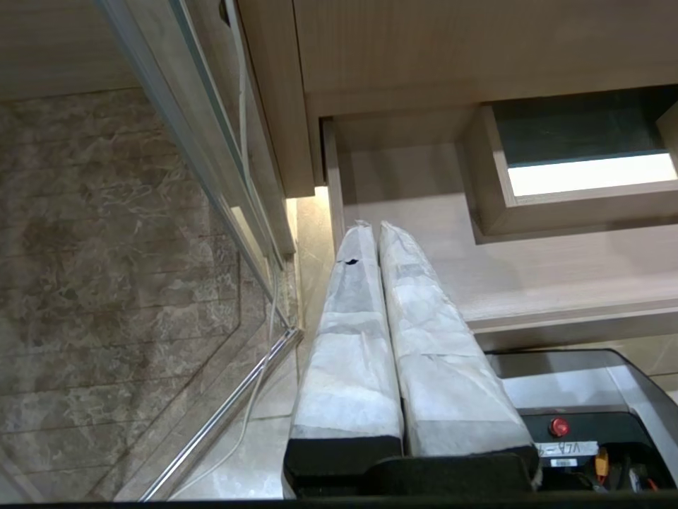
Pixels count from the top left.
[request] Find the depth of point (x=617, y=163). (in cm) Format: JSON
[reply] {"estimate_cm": 82.6}
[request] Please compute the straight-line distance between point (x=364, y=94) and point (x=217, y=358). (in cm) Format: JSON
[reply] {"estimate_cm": 54.1}
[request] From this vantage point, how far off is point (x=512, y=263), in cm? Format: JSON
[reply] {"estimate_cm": 73.9}
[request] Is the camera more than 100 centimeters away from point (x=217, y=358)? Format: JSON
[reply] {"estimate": false}
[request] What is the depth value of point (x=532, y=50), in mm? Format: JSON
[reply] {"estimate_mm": 567}
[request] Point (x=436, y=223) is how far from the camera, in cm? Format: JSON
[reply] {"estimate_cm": 75.6}
